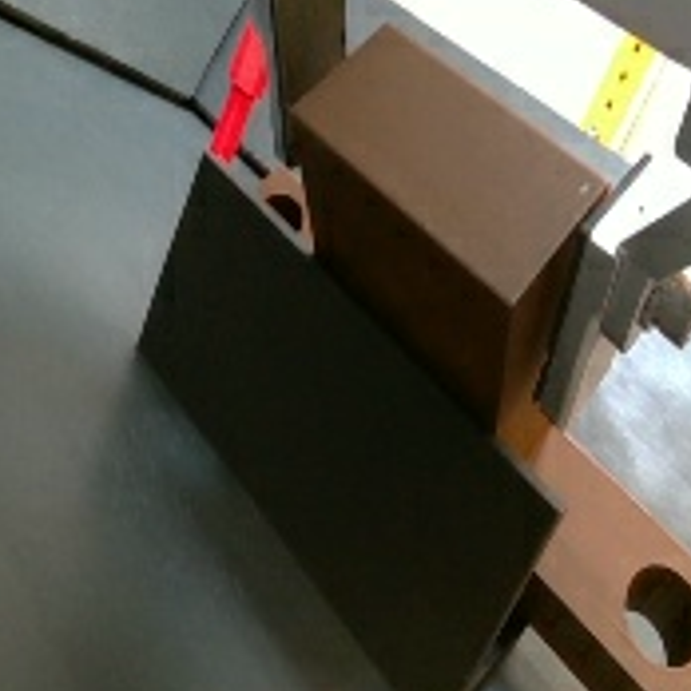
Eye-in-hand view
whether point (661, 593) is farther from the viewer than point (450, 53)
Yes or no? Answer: no
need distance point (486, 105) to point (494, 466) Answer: I get 0.056 meters.
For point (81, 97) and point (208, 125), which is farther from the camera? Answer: The more distant is point (208, 125).
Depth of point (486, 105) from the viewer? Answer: Somewhere near 0.128 meters.
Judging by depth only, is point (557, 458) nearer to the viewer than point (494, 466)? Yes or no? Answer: no
